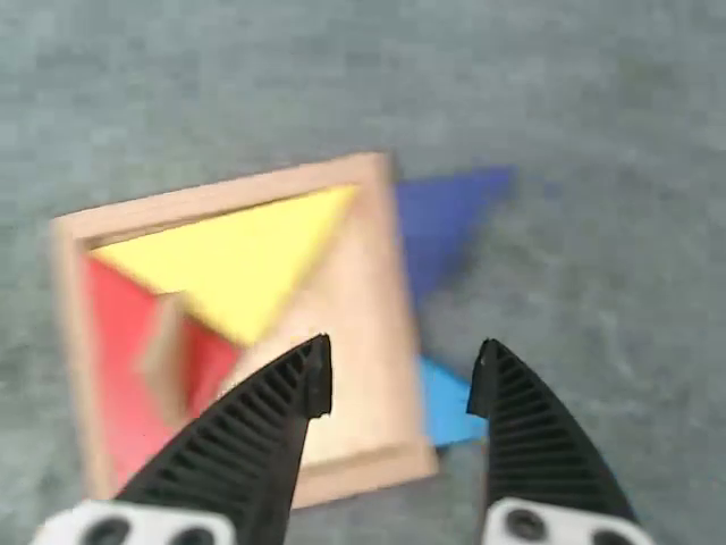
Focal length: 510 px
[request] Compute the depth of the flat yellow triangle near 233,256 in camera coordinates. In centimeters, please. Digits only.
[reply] 19.8
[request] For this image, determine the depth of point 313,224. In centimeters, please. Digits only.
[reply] 19.8
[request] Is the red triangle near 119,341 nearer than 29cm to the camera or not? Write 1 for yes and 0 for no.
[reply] 1
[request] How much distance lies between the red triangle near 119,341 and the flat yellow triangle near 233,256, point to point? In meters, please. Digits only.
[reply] 0.054
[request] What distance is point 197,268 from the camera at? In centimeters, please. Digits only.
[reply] 19.7
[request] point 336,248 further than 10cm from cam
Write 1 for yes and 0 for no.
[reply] 1
